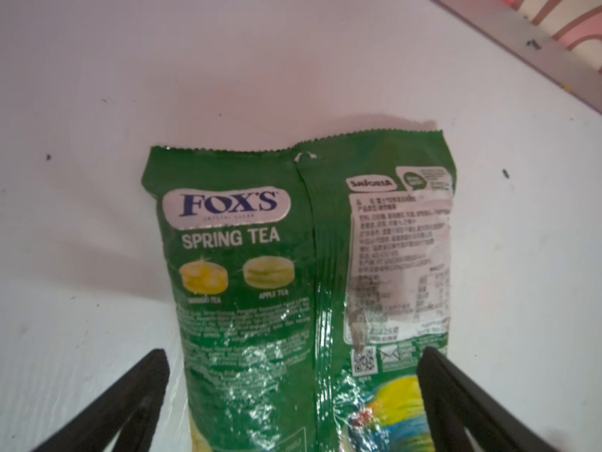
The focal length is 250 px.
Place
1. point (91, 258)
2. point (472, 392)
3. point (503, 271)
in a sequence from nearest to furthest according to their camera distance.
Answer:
point (472, 392) → point (91, 258) → point (503, 271)

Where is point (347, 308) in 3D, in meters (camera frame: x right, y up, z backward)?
(0.019, -0.031, -0.105)

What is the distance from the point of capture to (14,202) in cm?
9.2

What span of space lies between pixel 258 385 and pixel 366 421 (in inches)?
2.24

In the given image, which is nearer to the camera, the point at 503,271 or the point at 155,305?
the point at 155,305

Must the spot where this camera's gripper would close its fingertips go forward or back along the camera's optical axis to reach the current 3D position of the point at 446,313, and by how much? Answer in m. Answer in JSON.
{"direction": "forward", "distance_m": 0.028}

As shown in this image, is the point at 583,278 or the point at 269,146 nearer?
the point at 269,146

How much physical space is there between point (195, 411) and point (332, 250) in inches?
3.14

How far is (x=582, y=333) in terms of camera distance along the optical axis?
180mm

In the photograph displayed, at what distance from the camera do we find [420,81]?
127 mm

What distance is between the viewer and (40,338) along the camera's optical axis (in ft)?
0.329

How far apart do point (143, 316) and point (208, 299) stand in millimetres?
48

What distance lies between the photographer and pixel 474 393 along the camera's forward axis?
0.074 m

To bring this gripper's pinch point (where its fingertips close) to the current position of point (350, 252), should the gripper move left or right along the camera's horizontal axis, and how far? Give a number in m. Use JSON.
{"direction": "right", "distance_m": 0.025}

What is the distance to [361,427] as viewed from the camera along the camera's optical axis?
0.383 ft

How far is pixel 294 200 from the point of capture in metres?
0.092

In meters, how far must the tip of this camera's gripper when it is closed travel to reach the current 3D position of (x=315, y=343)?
0.014

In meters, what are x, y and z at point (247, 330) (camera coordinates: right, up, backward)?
(-0.019, -0.034, -0.090)

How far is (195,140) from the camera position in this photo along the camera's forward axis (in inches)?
4.14

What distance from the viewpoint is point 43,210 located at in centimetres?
9.5

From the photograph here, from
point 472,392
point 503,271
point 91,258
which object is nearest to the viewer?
point 472,392

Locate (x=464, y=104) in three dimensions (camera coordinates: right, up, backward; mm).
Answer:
(85, 59, -135)

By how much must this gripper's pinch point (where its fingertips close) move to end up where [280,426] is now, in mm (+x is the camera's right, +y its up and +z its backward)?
(-3, -26, -8)

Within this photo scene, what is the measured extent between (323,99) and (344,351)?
0.342 ft

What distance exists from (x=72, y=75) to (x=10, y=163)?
1.53 inches

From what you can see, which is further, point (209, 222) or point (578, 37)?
point (578, 37)

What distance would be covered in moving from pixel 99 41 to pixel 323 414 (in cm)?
16.7
